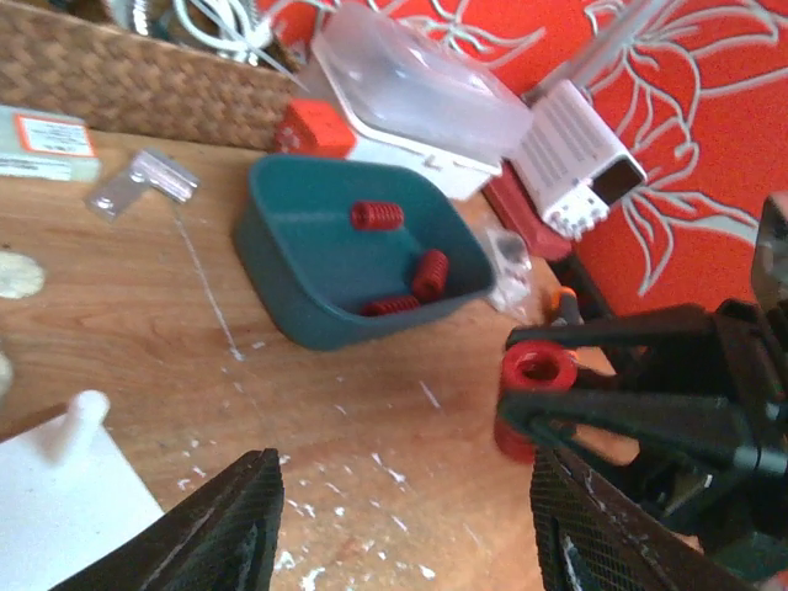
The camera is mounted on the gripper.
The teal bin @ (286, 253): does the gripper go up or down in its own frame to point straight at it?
Down.

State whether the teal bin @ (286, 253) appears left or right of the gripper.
Left.

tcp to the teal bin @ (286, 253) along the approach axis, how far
23.3 centimetres.

